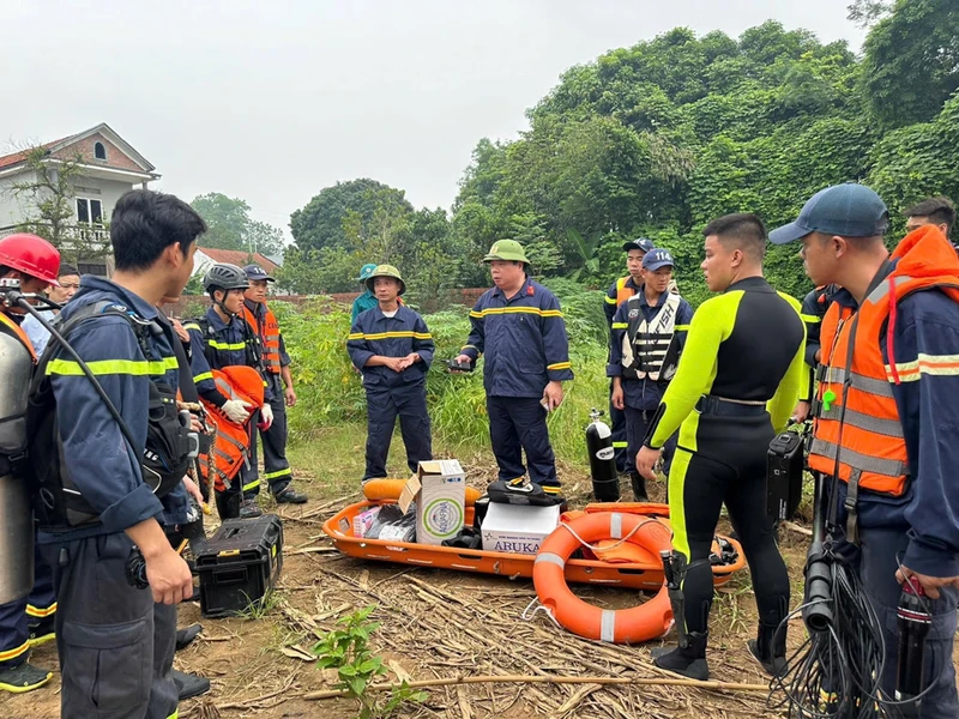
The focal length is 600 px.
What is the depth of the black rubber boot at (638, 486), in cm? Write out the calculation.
Edges: (635, 470), (642, 502)
Actual size ≈ 28.4 cm
Size in pixels = √((642 − 635)² + (502 − 470)²) = 33 px
Depth = focal length × actual size / size in pixels = 600 × 28.4 / 33 = 516.4 cm
